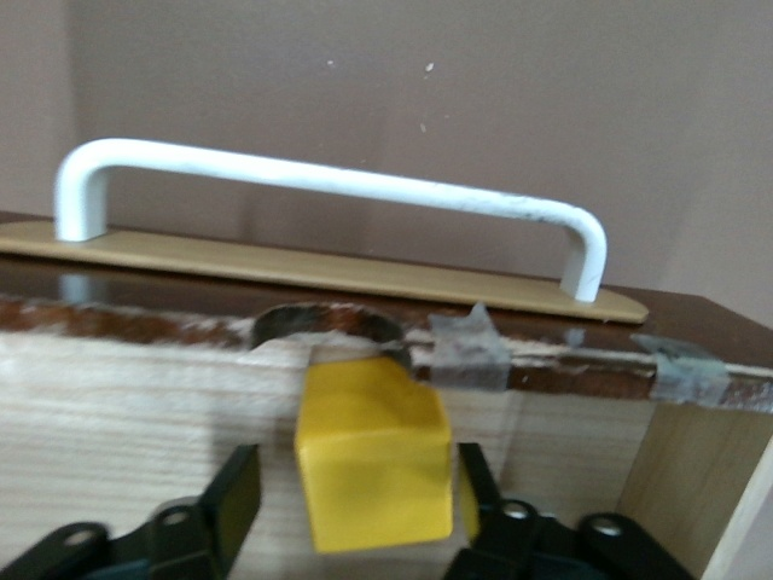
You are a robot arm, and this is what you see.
Compared with the jaws, the white U-shaped bar handle is off to the left.
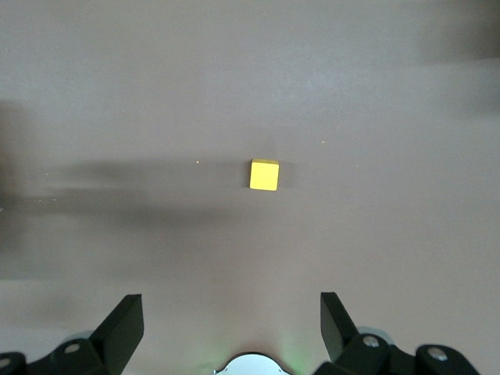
Compared with the jaws, the block is off to the right.
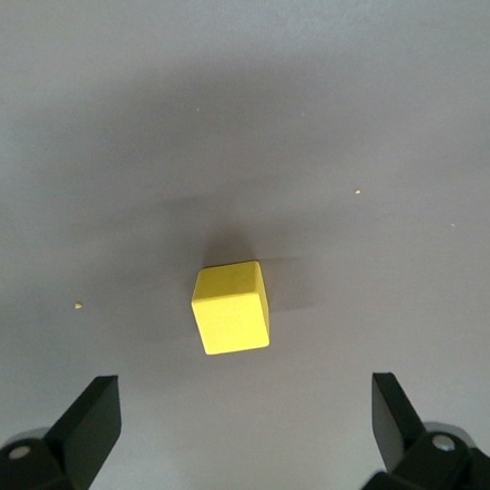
Compared with the jaws, the block is off to the left.
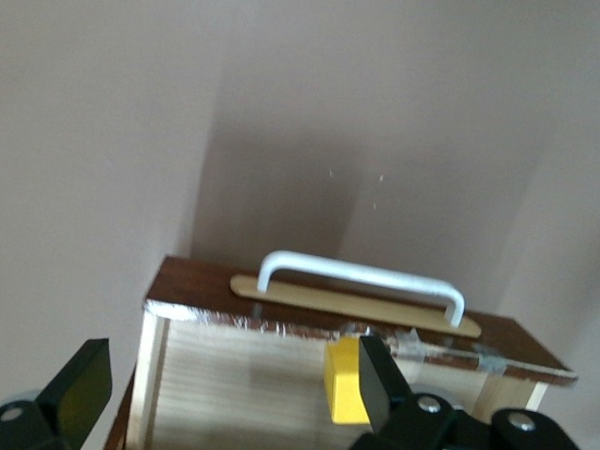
Compared with the jaws, the white U-shaped bar handle is off to the right.
